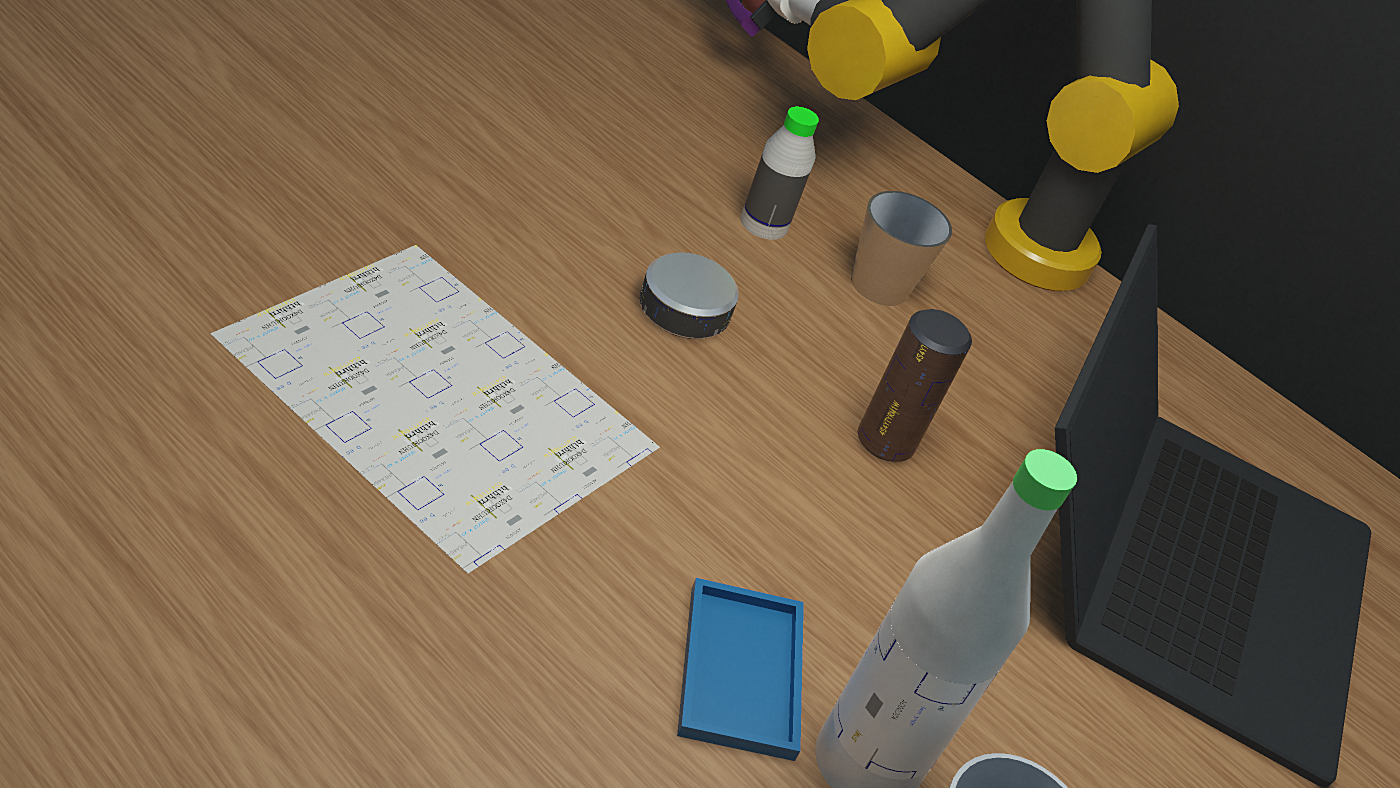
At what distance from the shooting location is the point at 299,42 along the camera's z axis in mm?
1410

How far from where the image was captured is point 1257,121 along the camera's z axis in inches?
56.64

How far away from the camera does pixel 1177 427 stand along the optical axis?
1310mm

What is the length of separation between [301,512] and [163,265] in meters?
0.28

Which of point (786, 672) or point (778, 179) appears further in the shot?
point (778, 179)

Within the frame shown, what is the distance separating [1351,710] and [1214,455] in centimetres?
26.6

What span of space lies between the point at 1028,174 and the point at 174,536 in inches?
42.40

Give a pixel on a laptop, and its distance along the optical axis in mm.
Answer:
(1202, 558), 1187 mm

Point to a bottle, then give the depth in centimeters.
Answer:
(942, 640), 81.9 centimeters

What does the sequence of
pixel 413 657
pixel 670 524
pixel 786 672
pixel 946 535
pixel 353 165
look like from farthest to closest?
pixel 353 165 → pixel 946 535 → pixel 670 524 → pixel 786 672 → pixel 413 657

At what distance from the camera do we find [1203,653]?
1.11m

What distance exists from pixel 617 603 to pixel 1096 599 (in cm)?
39.3

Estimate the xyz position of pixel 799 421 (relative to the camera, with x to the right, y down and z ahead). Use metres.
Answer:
(0.085, 0.024, 1.197)

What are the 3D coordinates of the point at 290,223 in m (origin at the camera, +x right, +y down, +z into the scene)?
(-0.354, -0.147, 1.210)

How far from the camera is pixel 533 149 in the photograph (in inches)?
54.43

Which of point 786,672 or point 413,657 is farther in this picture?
point 786,672

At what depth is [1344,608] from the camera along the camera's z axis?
1.19 meters

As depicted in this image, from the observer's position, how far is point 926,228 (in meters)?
1.35

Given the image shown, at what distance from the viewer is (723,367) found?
4.010 ft
